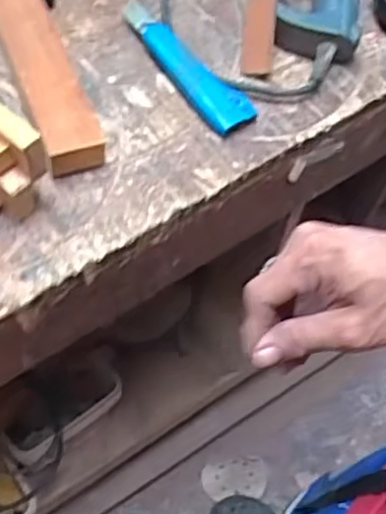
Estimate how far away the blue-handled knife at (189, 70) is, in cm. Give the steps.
Edges: (125, 8), (244, 126)
Real size across the view ≈ 14.9 cm
Apparent size = √((244 − 125)² + (126 − 8)²) = 168 px
Focal length ≈ 690 px
Distance = focal length × real size / apparent size = 690 × 14.9 / 168 = 61.2 cm
